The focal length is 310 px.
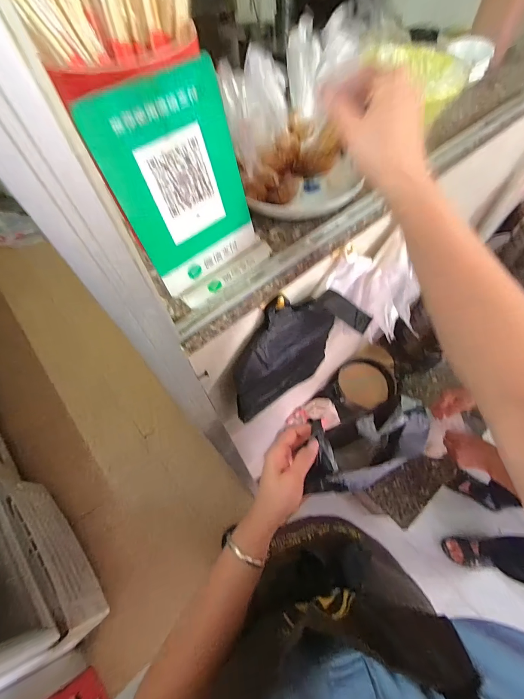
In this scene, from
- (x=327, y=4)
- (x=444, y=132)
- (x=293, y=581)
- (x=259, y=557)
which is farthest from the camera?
(x=327, y=4)

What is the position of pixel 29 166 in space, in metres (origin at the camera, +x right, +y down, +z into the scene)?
(-0.079, -0.062, 0.106)

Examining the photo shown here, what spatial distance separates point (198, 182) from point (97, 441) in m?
1.523

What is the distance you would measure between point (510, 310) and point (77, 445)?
170.6 cm

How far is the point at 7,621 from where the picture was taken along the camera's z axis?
0.846 meters

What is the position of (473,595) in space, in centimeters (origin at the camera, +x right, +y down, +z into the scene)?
(76.7, 89.0, 108.9)

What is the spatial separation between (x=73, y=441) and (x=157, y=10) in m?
1.638

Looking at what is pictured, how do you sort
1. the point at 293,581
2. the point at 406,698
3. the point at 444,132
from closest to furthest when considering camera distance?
the point at 406,698
the point at 293,581
the point at 444,132

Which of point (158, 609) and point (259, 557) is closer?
point (259, 557)

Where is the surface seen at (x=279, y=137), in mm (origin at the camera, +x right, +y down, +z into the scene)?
(19, -227, 331)

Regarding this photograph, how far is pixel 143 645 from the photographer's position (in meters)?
1.316

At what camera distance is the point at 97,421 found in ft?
4.895

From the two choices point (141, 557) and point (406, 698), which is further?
point (141, 557)

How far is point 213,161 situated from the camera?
10.71 inches

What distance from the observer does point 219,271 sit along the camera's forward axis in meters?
0.327

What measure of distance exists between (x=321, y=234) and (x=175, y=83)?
0.635ft

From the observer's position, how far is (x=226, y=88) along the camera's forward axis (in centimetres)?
30.3

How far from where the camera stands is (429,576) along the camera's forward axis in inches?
47.85

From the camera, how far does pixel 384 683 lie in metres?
0.212

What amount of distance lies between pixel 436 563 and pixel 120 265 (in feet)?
5.183

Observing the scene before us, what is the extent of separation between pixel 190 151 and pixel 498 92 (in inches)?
23.02

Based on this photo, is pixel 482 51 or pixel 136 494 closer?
pixel 482 51

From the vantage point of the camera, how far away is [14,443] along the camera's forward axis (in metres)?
1.465
